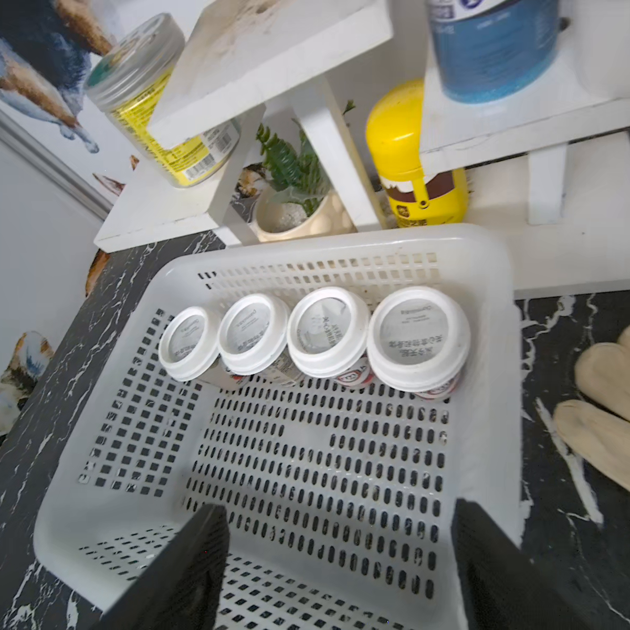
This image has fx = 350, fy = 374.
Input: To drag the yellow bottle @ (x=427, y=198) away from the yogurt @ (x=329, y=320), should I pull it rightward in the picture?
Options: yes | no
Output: yes
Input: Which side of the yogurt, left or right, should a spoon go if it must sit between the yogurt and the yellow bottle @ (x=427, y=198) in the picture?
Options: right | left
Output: right
